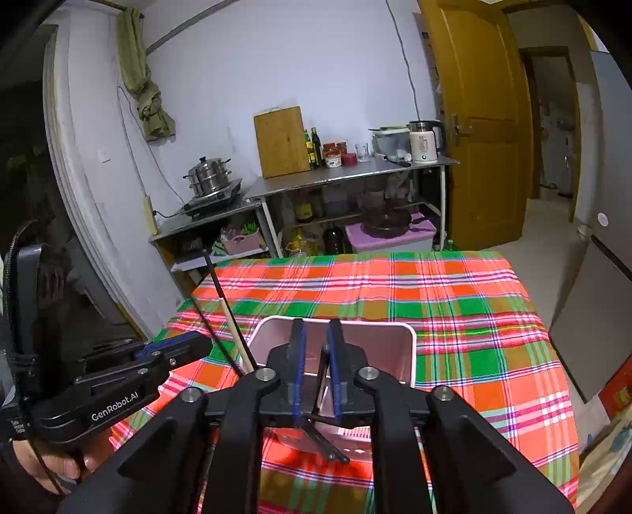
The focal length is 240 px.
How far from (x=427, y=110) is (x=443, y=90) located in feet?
1.153

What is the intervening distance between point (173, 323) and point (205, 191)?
1029mm

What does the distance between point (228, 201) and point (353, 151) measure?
34.28 inches

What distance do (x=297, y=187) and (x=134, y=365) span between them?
1148mm

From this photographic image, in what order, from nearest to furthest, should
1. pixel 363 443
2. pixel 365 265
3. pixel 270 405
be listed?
1. pixel 270 405
2. pixel 363 443
3. pixel 365 265

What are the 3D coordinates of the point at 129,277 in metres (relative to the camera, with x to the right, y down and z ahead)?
(-1.020, 0.066, 1.064)

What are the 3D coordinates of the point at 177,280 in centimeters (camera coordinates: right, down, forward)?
(-90.8, 9.8, 144.3)

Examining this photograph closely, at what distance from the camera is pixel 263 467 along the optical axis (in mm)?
213

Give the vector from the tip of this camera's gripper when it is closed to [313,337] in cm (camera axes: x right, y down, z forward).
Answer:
(-0.2, 3.5, 10.7)

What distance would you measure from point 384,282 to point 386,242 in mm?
921

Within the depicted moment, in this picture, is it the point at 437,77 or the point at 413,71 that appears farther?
the point at 413,71

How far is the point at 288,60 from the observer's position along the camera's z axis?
1153 mm

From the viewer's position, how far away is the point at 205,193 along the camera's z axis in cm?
127.6

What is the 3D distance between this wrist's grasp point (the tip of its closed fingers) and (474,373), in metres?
0.265

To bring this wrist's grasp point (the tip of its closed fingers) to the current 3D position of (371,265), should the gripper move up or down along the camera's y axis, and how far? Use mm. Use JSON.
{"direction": "up", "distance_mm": 37}

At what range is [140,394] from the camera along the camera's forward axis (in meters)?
0.092

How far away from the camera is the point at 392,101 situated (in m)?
1.304

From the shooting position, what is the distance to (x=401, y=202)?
1493 mm

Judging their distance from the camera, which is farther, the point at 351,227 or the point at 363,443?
the point at 351,227

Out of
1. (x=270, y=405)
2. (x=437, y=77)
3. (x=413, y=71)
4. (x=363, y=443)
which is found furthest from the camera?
(x=413, y=71)

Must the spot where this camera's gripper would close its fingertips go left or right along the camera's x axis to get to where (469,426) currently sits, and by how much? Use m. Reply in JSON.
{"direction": "right", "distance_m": 0.044}

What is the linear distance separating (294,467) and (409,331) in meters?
0.209

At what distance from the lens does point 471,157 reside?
3.836 feet

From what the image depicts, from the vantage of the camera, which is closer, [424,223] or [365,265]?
[365,265]

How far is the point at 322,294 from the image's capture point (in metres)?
0.472

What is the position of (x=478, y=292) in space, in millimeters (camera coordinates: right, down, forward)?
(295, 48, 361)

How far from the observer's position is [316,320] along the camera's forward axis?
222 millimetres
